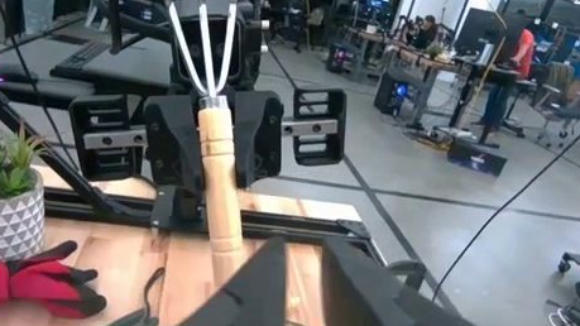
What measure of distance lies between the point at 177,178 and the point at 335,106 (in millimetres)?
123

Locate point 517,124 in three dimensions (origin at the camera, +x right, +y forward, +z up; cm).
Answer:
(308.6, 575.7, 51.7)

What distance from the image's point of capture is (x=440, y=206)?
10.754 feet

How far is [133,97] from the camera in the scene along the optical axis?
112.2 cm

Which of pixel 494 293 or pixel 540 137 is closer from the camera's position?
pixel 494 293

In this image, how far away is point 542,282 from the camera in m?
2.590

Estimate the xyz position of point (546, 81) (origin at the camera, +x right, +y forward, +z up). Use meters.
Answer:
(3.539, 5.895, 1.120)

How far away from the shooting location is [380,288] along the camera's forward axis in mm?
74

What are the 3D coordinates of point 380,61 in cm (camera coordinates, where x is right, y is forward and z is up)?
(136.4, 637.0, 153.5)

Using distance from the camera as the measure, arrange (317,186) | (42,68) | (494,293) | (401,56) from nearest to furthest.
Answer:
(42,68) < (494,293) < (317,186) < (401,56)

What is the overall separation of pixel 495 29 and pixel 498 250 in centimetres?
247.7

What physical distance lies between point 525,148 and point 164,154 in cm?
597.8

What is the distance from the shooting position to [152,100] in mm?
252

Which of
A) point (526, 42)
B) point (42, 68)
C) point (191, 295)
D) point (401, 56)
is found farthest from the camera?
point (401, 56)

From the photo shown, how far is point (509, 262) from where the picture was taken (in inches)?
108.04

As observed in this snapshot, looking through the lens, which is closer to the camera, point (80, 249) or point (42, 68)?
point (80, 249)

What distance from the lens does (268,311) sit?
0.063m

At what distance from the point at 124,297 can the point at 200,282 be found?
11.9 cm

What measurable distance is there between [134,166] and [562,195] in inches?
187.36

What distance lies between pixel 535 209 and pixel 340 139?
3943mm

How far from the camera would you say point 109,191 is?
0.801 metres

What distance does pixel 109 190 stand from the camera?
2.628ft

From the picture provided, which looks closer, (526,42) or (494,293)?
(494,293)
